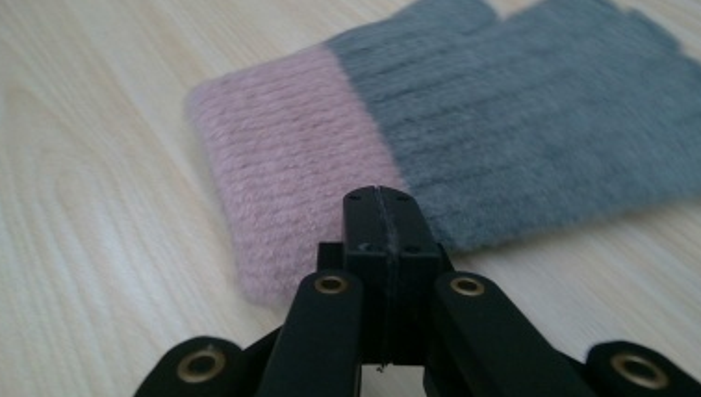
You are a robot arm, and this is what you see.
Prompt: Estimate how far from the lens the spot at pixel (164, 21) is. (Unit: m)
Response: The estimated depth of the spot at pixel (164, 21) from the camera is 0.166 meters.

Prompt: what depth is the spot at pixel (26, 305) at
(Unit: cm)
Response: The range from the camera to the spot at pixel (26, 305) is 12.3 centimeters.

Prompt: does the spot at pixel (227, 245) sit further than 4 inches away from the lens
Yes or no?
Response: yes

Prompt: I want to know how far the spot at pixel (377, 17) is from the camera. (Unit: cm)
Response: Looking through the camera, the spot at pixel (377, 17) is about 16.1 centimeters away.

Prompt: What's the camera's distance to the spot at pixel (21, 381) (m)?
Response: In this image, the depth of the spot at pixel (21, 381) is roughly 0.115 meters.

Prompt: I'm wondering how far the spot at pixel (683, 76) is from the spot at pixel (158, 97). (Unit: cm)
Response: The Euclidean distance from the spot at pixel (158, 97) to the spot at pixel (683, 76) measures 17.7 centimeters.

